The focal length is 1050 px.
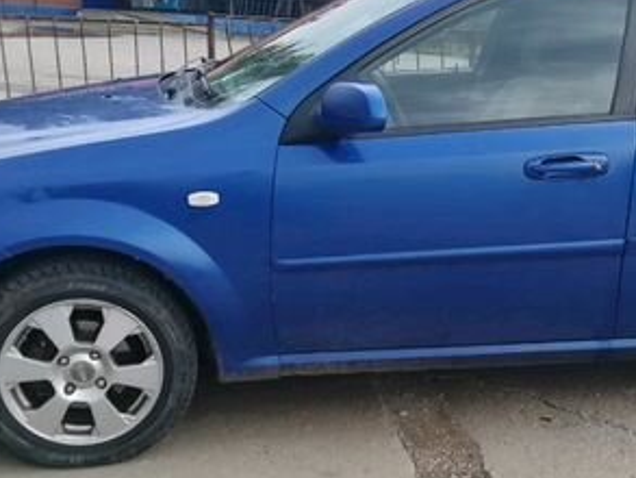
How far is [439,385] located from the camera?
4.09 meters

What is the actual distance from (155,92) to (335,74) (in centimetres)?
94

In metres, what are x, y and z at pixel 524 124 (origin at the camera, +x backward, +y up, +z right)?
(-3.46, 0.38, 0.68)

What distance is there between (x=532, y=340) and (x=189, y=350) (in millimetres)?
1163

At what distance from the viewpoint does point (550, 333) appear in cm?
359

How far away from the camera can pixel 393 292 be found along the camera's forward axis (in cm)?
346

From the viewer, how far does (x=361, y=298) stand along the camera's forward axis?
11.4ft

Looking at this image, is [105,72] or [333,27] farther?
[105,72]

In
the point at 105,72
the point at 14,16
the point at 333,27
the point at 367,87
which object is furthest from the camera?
the point at 14,16

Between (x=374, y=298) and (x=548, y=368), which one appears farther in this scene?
(x=548, y=368)

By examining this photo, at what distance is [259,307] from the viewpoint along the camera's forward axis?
345 cm

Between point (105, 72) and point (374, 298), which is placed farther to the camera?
point (105, 72)

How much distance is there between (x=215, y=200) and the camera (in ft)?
11.0

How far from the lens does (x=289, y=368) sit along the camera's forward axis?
3557mm

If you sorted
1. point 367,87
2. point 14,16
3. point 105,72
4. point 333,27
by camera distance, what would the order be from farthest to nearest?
point 14,16
point 105,72
point 333,27
point 367,87

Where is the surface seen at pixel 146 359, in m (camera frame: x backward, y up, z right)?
(-3.47, -0.39, -0.54)

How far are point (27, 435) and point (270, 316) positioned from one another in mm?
850

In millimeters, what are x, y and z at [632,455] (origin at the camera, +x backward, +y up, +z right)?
(-3509, -744, 1081)

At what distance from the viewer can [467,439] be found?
3.64 meters

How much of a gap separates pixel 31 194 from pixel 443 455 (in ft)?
5.13

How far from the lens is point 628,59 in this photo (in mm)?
3539

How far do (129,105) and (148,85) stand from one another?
44cm

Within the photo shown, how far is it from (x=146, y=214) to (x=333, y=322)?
69cm
